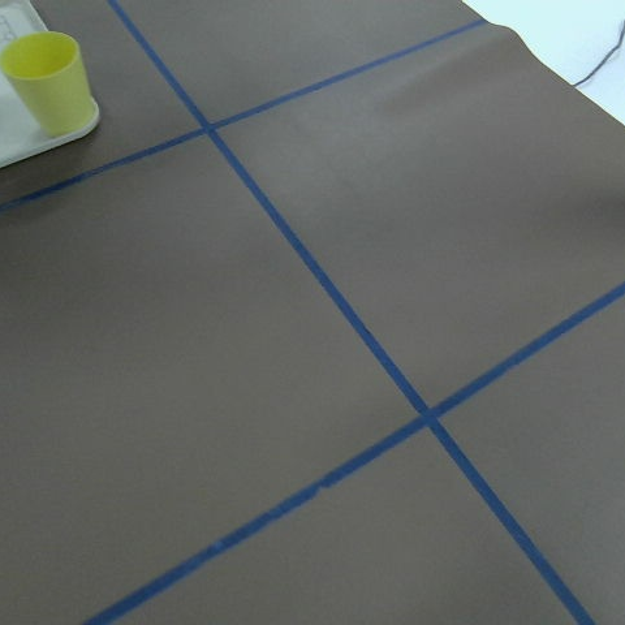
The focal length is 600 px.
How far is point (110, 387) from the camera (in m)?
0.49
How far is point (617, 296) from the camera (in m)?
0.55
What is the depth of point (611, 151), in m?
0.66
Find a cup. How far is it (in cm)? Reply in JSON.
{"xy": [42, 64], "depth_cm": 62.2}
